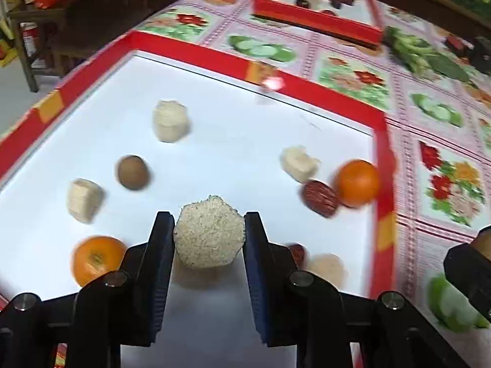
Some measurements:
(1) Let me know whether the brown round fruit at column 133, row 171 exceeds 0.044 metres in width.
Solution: no
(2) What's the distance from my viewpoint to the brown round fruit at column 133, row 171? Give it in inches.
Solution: 7
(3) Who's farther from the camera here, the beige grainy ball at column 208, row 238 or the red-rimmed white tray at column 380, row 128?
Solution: red-rimmed white tray
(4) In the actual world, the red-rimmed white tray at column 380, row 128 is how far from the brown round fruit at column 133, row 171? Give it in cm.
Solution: 21
